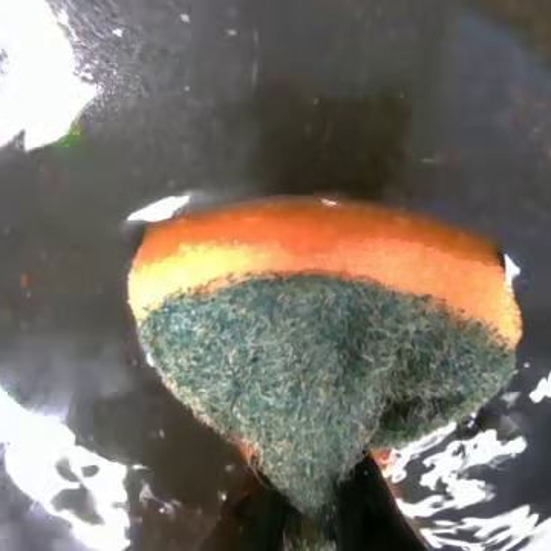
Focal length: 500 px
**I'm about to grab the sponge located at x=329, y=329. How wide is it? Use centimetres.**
4.9 centimeters

